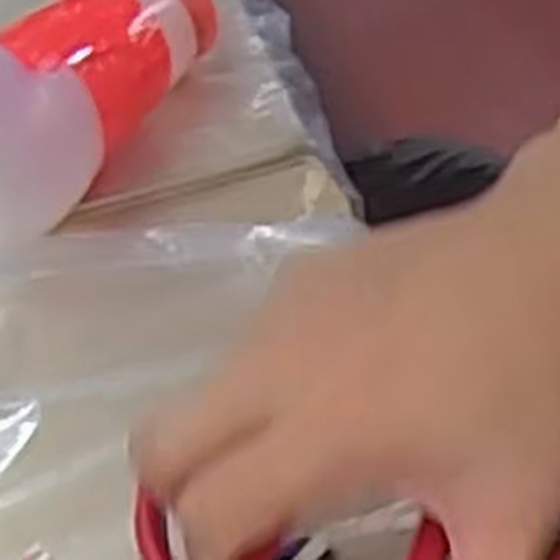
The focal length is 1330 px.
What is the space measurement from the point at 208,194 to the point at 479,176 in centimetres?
54.0

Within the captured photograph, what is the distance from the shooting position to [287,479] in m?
0.319

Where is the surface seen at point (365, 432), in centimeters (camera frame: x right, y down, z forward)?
(2.0, 3.6, 31.7)

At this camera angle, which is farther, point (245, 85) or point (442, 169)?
point (442, 169)

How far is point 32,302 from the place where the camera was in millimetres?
421

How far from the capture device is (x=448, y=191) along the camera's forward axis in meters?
1.004

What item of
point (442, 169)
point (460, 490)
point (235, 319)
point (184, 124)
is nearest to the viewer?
point (460, 490)

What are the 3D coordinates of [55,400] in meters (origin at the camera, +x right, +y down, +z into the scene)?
(-0.071, 0.038, 0.414)

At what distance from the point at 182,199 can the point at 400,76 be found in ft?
4.024

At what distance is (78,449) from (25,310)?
0.049 m

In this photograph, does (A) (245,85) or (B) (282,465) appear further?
(A) (245,85)

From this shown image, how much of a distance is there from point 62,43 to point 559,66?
1.368 metres

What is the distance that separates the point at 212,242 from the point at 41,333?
0.065m

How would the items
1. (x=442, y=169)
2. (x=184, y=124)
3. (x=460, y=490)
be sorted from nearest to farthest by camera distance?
(x=460, y=490) → (x=184, y=124) → (x=442, y=169)

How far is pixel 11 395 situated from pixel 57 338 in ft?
0.077

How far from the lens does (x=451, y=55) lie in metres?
1.676

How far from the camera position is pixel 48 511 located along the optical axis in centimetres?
40.0

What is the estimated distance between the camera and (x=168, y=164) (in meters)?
0.484

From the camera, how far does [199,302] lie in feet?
1.428

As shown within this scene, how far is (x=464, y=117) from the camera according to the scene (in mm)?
1701

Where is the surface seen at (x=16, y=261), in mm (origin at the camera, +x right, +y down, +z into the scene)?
(-85, -6, 424)

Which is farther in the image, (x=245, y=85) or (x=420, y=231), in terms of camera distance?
(x=245, y=85)

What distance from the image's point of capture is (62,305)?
1.391 feet
